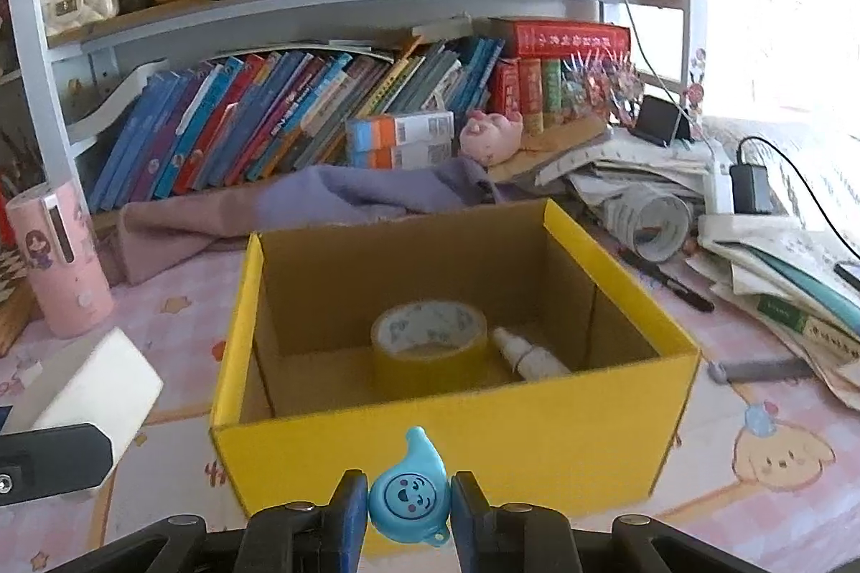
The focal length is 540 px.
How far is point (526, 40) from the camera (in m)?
0.724
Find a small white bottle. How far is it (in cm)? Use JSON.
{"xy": [524, 356], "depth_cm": 39.5}
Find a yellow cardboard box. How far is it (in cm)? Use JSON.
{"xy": [536, 256], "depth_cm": 43.9}
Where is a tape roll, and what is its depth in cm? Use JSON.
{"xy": [413, 330], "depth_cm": 44.4}
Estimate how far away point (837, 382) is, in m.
0.366
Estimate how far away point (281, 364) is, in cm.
45.5
